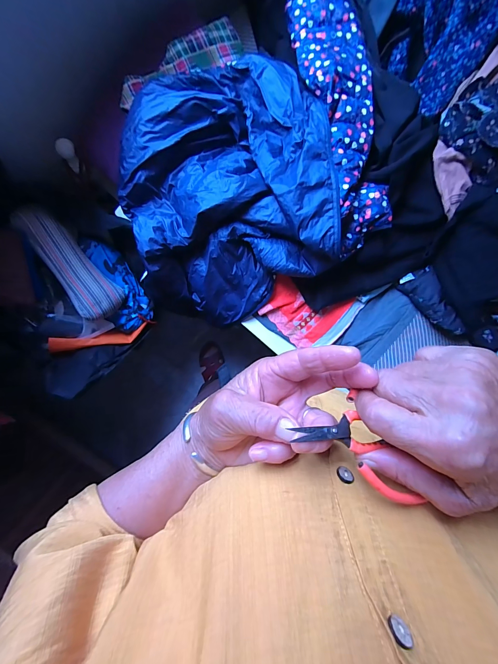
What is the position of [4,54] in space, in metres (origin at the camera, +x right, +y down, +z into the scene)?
(-0.507, -0.576, 0.601)

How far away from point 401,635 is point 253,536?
0.274 feet

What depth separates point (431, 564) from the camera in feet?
0.562

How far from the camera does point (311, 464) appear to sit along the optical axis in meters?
0.217

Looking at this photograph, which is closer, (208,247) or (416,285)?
(208,247)

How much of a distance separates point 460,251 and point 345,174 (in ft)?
1.066

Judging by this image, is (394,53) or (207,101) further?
(394,53)

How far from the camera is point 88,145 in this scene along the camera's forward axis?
2.513ft

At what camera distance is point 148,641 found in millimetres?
153

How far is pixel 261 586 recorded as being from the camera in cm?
15.8

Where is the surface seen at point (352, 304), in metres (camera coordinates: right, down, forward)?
(0.275, -0.074, 0.770)

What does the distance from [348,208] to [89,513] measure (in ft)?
1.997

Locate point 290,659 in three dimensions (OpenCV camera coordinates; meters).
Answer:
(0.019, 0.152, 0.135)

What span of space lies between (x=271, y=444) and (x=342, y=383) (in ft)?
0.215

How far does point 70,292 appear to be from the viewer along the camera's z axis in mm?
716

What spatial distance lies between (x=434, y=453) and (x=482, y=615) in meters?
0.090

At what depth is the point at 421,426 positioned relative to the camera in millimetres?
157

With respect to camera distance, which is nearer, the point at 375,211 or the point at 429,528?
the point at 429,528

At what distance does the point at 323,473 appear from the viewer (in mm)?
210

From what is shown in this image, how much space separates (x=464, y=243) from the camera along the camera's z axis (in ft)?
2.106

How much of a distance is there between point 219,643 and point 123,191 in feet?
2.314

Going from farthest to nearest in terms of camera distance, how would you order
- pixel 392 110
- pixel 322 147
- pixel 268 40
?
pixel 268 40
pixel 392 110
pixel 322 147

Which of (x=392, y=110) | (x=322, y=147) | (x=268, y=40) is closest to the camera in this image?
(x=322, y=147)
